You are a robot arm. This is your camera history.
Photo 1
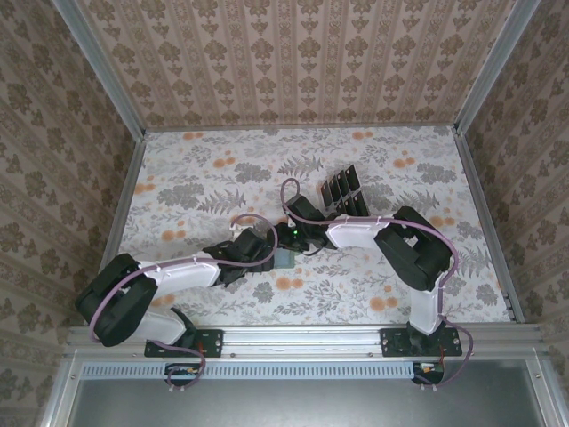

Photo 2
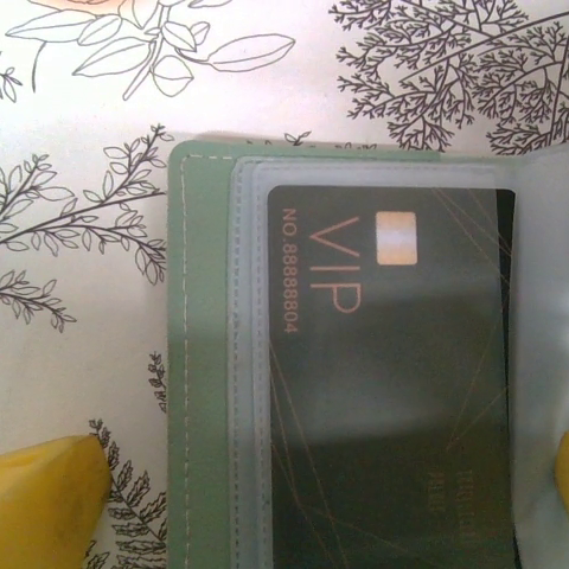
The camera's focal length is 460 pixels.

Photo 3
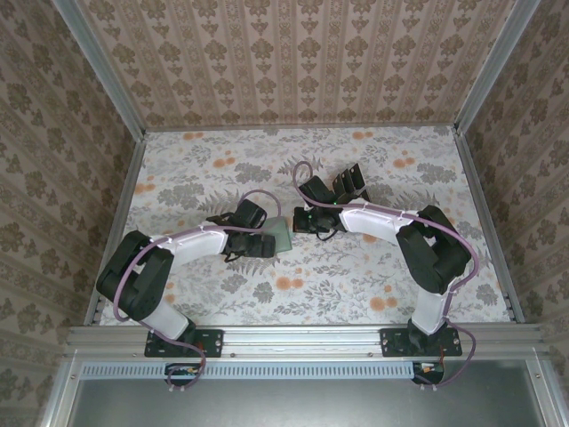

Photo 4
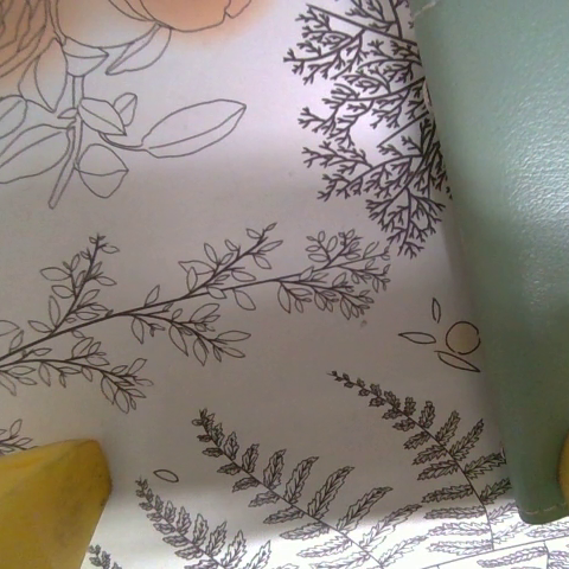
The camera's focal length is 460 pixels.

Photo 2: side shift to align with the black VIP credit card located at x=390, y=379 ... Right 1.2 centimeters
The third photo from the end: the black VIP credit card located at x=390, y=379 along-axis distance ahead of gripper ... 0.5 centimeters
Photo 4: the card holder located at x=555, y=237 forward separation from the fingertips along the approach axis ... 0.8 centimeters
